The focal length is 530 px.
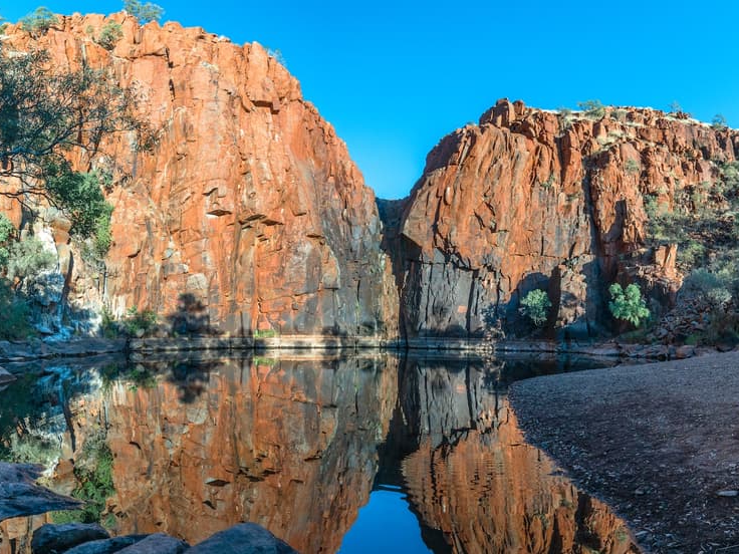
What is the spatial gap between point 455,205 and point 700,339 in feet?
132

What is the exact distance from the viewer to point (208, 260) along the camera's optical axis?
5865 cm

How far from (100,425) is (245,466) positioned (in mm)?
6459

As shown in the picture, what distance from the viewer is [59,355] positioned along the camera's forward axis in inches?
1535

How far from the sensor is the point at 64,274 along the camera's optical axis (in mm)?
44508

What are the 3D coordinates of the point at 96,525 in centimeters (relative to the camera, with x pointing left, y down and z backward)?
(360, 329, -700)

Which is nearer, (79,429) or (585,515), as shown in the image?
(585,515)

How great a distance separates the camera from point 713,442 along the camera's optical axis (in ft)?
28.6

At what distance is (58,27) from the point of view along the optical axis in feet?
197

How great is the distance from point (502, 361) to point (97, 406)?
31.6 m

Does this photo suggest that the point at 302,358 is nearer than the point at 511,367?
No

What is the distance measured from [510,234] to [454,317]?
13.6 meters

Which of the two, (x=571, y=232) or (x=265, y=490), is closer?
(x=265, y=490)

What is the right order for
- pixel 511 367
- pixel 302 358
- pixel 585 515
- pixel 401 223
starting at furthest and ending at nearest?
1. pixel 401 223
2. pixel 302 358
3. pixel 511 367
4. pixel 585 515

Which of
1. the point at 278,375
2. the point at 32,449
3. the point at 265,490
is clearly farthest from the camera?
the point at 278,375

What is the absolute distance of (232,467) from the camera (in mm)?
10468

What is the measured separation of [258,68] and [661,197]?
52548 millimetres

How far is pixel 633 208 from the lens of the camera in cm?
6174

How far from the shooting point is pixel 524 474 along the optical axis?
9665mm

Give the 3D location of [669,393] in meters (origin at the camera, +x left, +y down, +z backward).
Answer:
(-7.77, 3.03, -13.53)

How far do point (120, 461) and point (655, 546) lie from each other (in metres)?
9.82

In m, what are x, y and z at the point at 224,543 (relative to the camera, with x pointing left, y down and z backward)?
(1.53, 2.81, -5.56)

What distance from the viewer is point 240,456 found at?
37.1 feet
